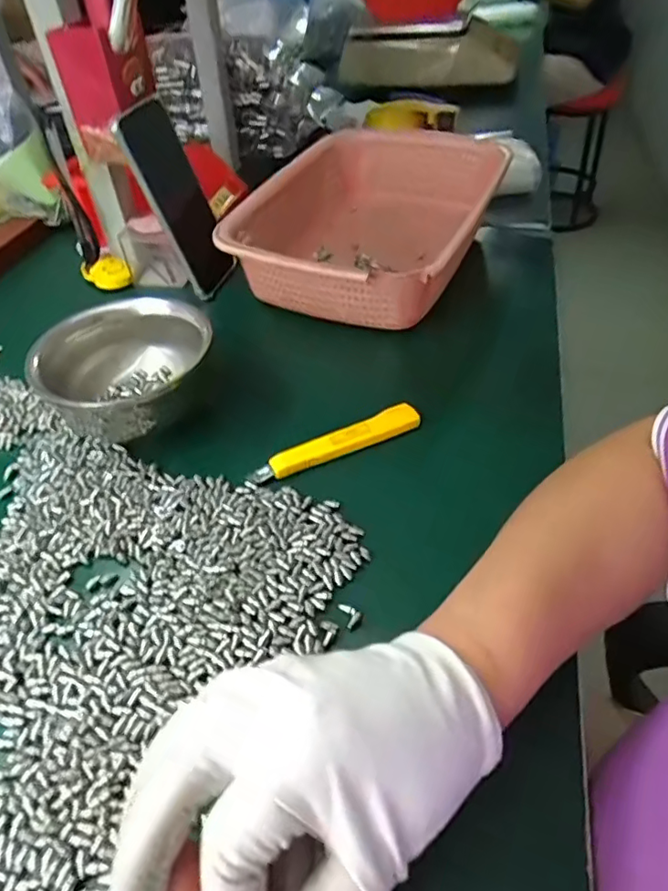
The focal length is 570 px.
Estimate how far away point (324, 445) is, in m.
0.396
